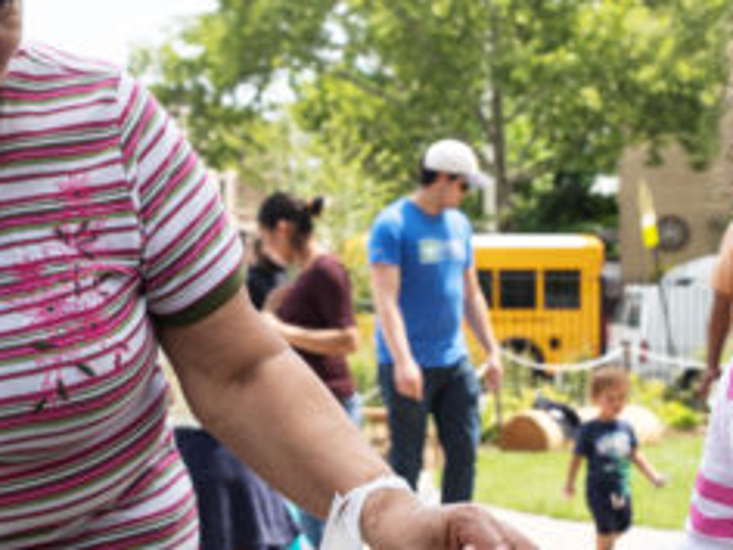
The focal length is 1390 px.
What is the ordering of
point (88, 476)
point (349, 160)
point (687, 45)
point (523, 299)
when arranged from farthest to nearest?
point (349, 160) → point (687, 45) → point (523, 299) → point (88, 476)

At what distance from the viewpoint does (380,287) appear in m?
6.66

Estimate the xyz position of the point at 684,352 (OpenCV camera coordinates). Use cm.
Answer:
(545, 133, 2345)

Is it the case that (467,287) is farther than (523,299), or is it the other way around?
(523,299)

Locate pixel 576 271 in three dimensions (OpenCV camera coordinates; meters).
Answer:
(3.44, -0.05, 22.62)

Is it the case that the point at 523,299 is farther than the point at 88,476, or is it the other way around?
the point at 523,299

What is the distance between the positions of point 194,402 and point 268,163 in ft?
110

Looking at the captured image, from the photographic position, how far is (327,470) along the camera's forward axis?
6.00 ft

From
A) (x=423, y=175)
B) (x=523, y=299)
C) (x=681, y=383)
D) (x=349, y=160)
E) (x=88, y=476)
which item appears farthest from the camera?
(x=349, y=160)

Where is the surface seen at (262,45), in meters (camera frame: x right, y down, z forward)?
(-2.51, -5.58, 34.15)

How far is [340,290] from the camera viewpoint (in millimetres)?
6201

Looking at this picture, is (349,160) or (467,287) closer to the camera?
(467,287)

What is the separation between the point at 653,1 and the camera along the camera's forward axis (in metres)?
33.0

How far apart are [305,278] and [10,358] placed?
4609 mm

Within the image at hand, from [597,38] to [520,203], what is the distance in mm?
15653

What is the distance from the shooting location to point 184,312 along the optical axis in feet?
5.82

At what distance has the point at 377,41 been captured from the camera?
106 feet

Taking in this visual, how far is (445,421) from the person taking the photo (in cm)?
704

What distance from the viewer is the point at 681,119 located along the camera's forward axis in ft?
102

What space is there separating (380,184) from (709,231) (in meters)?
12.3

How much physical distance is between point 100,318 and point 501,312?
20.8 m

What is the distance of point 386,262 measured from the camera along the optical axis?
22.1 feet

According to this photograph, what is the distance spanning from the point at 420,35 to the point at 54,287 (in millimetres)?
30768
